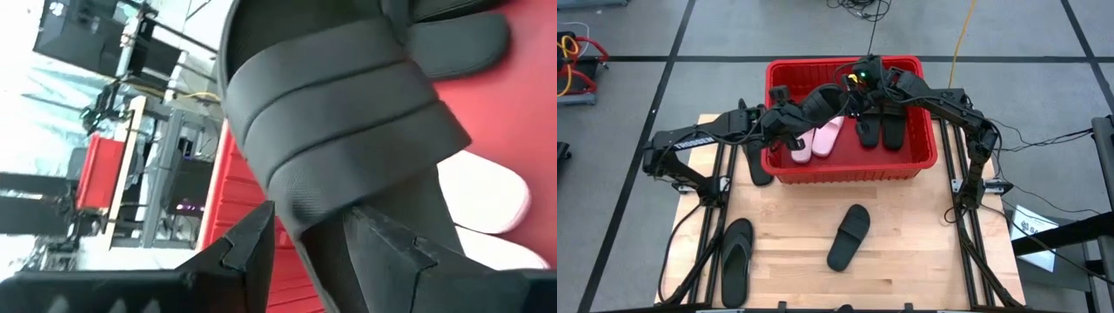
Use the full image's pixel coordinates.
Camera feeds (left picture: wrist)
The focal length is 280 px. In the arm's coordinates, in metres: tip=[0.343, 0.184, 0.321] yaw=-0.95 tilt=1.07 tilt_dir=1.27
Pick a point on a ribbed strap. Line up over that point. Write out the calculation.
Ribbed strap: at (318, 216)
Where the gripper would land: (306, 208)
Error right in the image ≈ 0.003 m
Error up in the image ≈ -0.003 m
Image right, in the arm's axes = (cos(yaw), sin(yaw)) = (cos(-0.95), sin(-0.95)) = (0.582, -0.813)
Image up, in the arm's axes = (-sin(yaw), cos(yaw)) = (0.813, 0.582)
Move = error right * image right + error up * image up = 0.003 * (0.582, -0.813) + (-0.003) * (0.813, 0.582) = (-0.001, -0.004) m
Goal = tip + move = (0.343, 0.184) + (-0.001, -0.004) = (0.342, 0.180) m
Distance to move = sqrt((-0.001)^2 + (-0.004)^2) = 0.004 m
Lined up already (within 0.02 m)? 0.004 < 0.02, so yes
